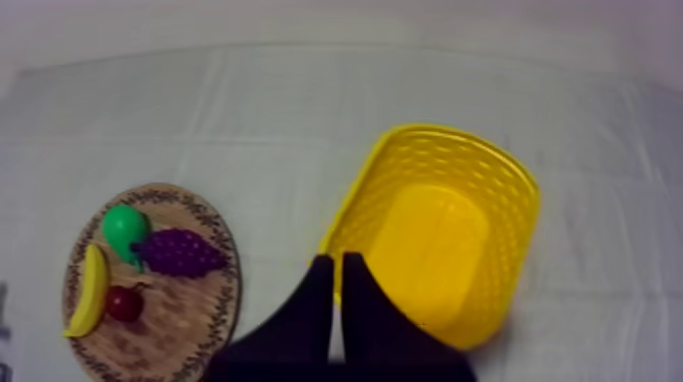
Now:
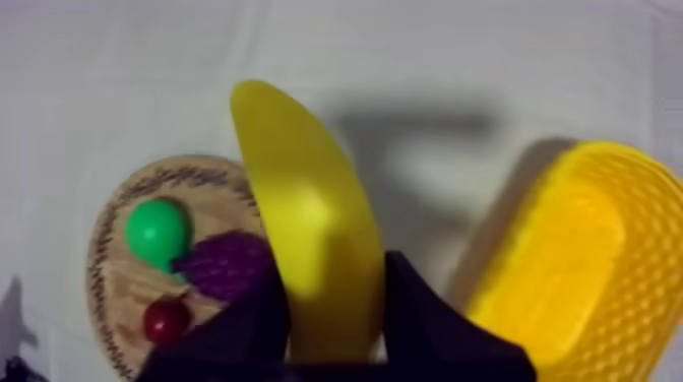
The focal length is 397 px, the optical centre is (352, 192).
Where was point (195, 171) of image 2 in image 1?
[156, 193]
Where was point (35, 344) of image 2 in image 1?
[7, 339]
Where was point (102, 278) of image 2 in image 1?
[78, 274]
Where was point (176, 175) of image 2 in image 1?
[142, 197]
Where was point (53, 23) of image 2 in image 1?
[72, 98]
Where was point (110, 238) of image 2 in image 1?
[89, 242]
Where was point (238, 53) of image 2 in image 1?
[198, 119]
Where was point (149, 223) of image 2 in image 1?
[121, 216]
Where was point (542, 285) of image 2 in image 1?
[411, 264]
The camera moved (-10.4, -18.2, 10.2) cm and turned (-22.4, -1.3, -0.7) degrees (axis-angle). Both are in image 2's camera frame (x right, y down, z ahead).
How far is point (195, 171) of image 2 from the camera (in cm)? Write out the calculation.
Match in image 1: (156, 193)
Lens distortion: too large to triangulate
Depth ≈ 38.6 cm
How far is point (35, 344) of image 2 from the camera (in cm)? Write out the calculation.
Match in image 1: (7, 339)
Lens distortion: too large to triangulate
Depth ≈ 42.7 cm
